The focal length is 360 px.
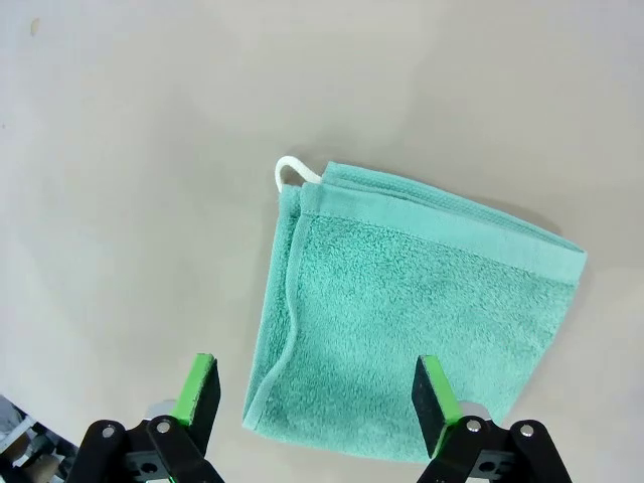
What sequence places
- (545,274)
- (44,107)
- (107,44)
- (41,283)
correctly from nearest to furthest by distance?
(545,274) < (107,44) < (44,107) < (41,283)

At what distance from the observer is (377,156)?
20.0 centimetres

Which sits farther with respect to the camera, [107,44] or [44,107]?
[44,107]

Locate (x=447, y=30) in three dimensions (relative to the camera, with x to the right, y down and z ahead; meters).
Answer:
(0.069, -0.123, 0.171)

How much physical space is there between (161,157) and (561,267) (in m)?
0.26

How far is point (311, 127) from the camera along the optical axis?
0.20 metres

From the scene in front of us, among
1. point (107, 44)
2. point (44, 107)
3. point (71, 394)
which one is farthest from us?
point (71, 394)

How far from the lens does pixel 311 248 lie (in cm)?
20.4

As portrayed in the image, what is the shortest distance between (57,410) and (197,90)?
1.447ft

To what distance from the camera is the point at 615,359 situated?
0.670 ft

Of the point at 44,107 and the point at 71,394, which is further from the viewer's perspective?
the point at 71,394

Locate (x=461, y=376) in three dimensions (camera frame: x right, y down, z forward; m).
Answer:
(0.088, 0.082, 0.212)

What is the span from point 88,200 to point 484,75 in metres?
0.29

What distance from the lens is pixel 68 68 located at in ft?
0.72

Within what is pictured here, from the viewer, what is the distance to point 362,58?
0.18 metres

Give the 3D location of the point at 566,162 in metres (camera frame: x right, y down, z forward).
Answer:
(0.144, -0.051, 0.178)

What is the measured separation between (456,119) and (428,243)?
0.07 meters

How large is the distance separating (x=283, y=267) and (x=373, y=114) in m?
0.10

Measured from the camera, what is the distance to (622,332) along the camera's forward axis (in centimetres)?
19.8

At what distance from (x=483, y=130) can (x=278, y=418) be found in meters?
0.21

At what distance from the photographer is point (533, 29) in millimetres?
159

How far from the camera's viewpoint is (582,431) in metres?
0.23
